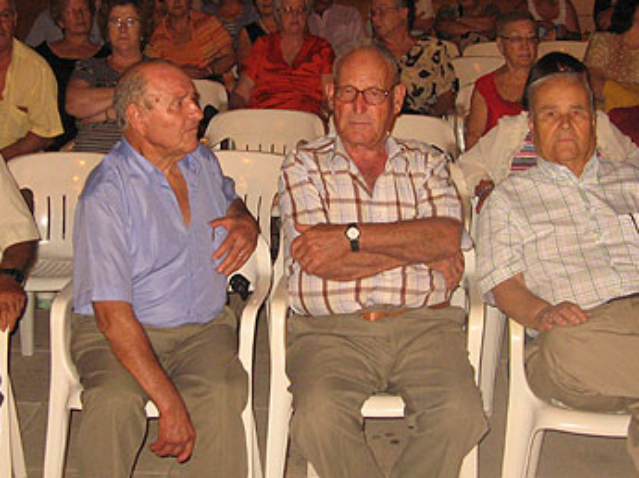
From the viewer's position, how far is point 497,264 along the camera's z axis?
3.30 metres

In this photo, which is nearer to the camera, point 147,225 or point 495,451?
point 147,225

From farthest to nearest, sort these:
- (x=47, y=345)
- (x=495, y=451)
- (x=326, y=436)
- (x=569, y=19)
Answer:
(x=569, y=19) → (x=47, y=345) → (x=495, y=451) → (x=326, y=436)

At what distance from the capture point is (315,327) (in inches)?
132

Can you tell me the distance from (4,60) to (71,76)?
1.18 feet

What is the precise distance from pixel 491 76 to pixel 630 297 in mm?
1928

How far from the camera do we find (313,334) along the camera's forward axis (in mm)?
3318

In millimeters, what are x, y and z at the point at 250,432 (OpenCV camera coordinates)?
(-209, 591, 3336)

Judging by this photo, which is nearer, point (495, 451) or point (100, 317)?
point (100, 317)

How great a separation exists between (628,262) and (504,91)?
1.79m

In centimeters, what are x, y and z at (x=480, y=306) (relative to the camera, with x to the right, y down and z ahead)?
(50, 21, 333)

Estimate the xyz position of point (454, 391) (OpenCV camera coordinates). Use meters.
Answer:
(0.38, 0.43, 3.09)

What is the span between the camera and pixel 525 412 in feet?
10.3

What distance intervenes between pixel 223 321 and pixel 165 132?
0.63 metres

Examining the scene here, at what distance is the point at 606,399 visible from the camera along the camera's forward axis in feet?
10.3

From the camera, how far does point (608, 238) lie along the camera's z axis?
3301mm

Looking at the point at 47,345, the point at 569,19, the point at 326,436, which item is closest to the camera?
the point at 326,436

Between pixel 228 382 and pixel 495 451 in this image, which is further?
pixel 495 451

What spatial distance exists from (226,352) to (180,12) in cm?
357

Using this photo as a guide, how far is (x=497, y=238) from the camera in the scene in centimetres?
332

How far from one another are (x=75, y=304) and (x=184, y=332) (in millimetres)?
338

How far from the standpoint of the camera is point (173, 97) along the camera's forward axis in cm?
320

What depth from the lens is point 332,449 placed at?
3.02 m
